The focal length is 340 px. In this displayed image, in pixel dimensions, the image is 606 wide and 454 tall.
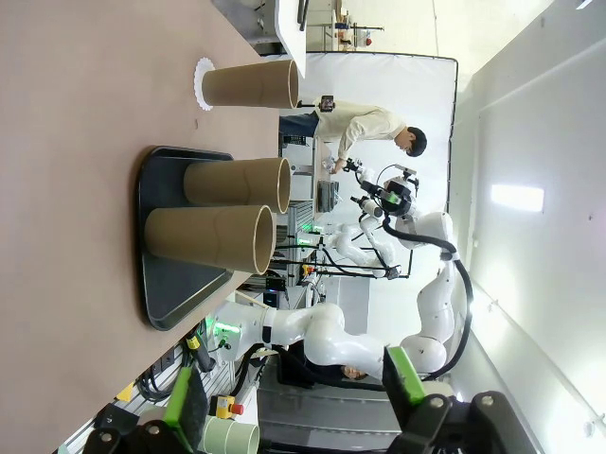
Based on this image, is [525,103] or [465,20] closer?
[525,103]

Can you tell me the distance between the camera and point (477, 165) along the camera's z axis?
3.570 meters

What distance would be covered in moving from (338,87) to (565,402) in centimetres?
331.7

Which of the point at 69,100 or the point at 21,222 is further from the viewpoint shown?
the point at 69,100

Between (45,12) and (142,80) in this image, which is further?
(142,80)

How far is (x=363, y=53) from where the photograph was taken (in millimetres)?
3140

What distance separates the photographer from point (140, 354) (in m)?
0.419

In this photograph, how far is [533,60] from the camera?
6.920ft

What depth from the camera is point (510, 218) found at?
2693 millimetres

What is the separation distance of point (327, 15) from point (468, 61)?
2169 millimetres

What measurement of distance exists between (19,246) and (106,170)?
0.142 meters

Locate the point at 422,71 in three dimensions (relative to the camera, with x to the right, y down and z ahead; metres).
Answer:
(1.311, -1.703, 3.154)

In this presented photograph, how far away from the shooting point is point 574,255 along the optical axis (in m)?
1.691

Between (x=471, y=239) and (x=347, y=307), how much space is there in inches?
83.39

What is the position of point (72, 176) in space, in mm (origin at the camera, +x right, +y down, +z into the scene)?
(-223, -57, 287)

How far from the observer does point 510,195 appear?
8.873 feet

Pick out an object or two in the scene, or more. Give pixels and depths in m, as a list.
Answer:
- coaster (201, 85): 0.536 m

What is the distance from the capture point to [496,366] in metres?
2.582
